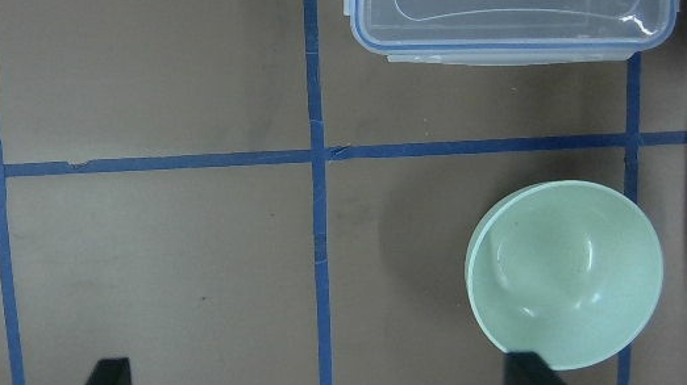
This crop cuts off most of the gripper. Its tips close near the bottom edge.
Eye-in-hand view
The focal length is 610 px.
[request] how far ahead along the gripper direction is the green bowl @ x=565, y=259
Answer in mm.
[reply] 303 millimetres.
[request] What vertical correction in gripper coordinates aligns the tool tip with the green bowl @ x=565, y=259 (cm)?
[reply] 6 centimetres down.
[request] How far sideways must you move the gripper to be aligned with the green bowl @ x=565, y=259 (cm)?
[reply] 21 centimetres to the right.
